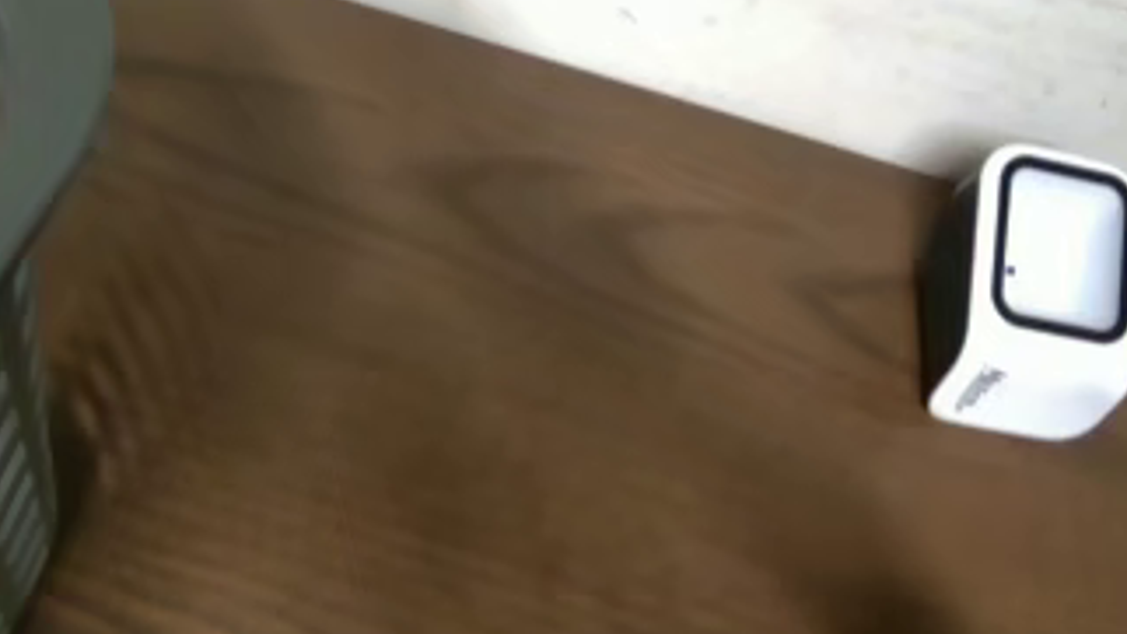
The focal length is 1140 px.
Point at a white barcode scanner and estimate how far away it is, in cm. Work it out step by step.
Location: (1041, 229)
Edge pixels: (1023, 434), (1039, 148)
Span in the image = √((1039 - 1023)² + (434 - 148)²) = 286 px
Real span ≈ 14.0 cm
Depth = focal length × real span / span in the image = 1140 × 14.0 / 286 = 55.8 cm
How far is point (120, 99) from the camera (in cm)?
56.4
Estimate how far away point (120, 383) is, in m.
0.492
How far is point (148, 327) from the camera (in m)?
0.507
